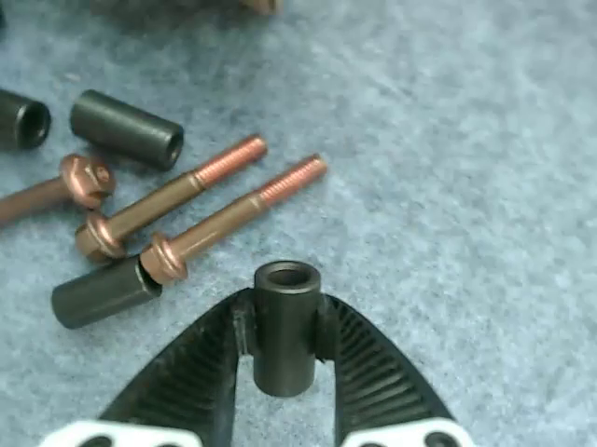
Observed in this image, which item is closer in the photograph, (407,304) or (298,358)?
(298,358)

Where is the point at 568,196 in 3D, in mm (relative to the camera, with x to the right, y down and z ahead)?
(102, -11, 165)

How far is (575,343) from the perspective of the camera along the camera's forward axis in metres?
0.171

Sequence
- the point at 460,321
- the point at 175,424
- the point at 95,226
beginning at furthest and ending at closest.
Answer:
the point at 460,321, the point at 95,226, the point at 175,424

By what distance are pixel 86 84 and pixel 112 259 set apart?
0.066m

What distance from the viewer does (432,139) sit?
161 mm

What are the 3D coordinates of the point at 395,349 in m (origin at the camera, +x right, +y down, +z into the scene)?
(0.021, 0.030, 0.100)

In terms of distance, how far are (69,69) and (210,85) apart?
0.052 m

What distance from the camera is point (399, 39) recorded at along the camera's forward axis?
157 mm

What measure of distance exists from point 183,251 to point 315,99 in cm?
7.5

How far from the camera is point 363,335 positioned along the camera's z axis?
10.6 cm

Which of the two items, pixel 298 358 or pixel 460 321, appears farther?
pixel 460 321

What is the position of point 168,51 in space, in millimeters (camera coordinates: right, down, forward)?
(-51, -63, 155)

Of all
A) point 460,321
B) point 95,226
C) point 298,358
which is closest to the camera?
point 298,358

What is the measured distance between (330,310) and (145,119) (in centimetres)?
9.0

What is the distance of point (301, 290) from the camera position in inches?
4.41

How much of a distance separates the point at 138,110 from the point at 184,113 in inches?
0.68

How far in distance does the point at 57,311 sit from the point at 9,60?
0.309 feet

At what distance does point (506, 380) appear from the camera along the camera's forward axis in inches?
6.78

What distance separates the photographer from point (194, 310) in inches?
6.53

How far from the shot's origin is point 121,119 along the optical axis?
0.143 meters

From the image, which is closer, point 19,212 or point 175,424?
point 175,424

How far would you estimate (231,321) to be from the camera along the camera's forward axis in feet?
0.361
